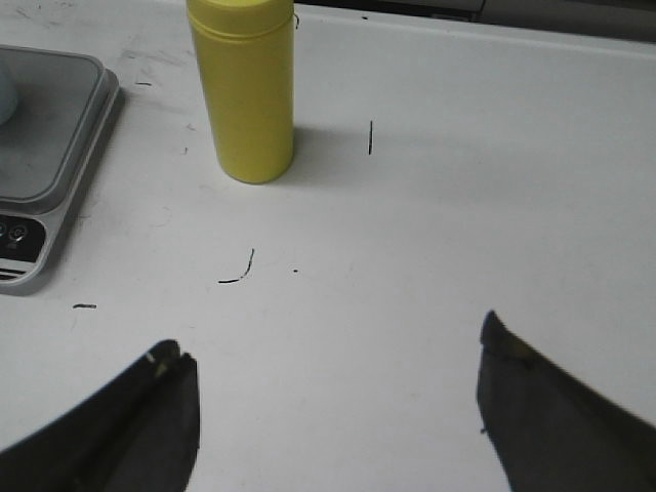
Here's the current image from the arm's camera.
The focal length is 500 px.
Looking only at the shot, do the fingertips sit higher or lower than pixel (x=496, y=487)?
higher
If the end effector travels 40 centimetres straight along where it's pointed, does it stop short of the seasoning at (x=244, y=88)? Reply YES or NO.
NO
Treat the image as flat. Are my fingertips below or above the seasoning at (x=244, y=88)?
below
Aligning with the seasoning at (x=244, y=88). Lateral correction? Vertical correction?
5.5 centimetres to the left and 4.5 centimetres up
